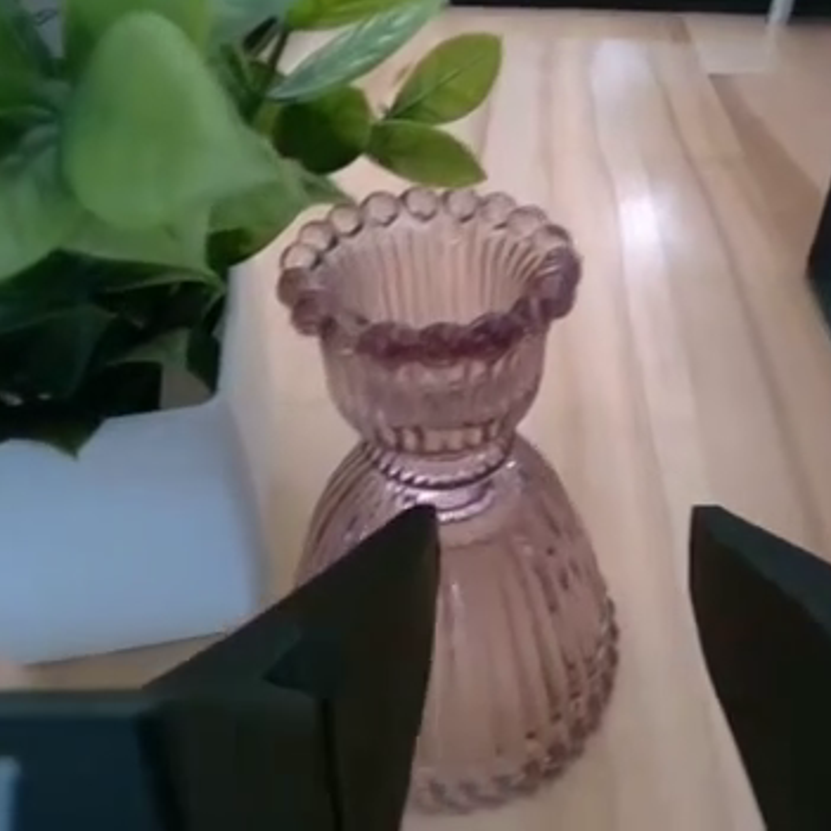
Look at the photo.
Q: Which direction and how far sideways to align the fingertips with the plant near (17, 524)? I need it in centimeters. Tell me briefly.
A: 8.5 cm left, more or less.
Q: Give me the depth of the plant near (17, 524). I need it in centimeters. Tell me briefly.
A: Estimated at 11.9 cm.
